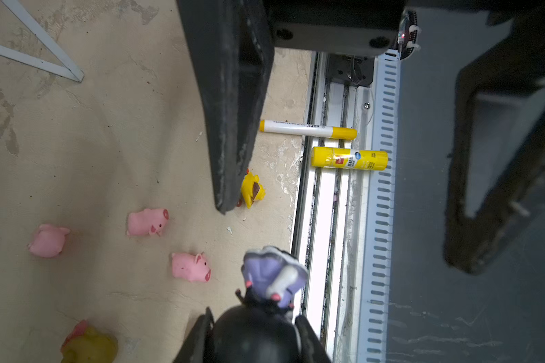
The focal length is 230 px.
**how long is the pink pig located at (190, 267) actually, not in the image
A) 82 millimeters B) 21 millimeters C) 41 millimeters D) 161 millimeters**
C

